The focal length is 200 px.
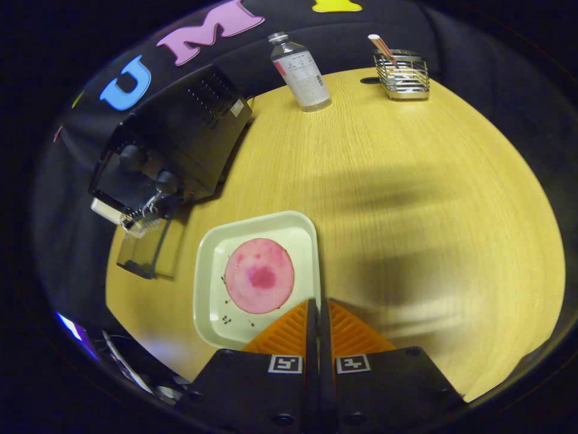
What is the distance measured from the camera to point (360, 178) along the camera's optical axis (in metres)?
0.196

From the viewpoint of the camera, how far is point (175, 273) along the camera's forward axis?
270 mm

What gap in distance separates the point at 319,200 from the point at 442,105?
27.3cm

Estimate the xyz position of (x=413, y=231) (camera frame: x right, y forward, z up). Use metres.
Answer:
(0.107, 0.146, -0.014)

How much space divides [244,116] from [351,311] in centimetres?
41.1

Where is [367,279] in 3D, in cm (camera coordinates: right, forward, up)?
(6.5, 14.8, -6.0)

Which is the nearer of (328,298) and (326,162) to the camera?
(328,298)

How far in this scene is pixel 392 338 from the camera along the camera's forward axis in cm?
11.3

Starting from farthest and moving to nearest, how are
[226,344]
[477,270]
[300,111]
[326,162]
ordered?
[300,111] → [326,162] → [226,344] → [477,270]

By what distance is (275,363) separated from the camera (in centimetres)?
6.1

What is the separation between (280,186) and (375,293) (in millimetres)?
177

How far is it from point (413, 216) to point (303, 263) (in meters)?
0.114

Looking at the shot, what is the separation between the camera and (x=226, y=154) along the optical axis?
0.300 metres

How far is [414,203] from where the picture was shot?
15.6 cm

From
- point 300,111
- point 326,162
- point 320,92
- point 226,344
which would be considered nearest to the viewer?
point 226,344

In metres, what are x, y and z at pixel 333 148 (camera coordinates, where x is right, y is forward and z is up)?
(0.055, 0.237, 0.102)

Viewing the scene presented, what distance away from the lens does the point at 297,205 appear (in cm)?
21.9

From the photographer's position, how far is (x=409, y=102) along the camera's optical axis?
220 millimetres

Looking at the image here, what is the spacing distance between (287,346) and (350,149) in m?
0.237

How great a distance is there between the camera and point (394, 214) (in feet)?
0.531

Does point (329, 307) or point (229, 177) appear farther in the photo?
point (229, 177)

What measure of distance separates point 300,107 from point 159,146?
0.894 ft
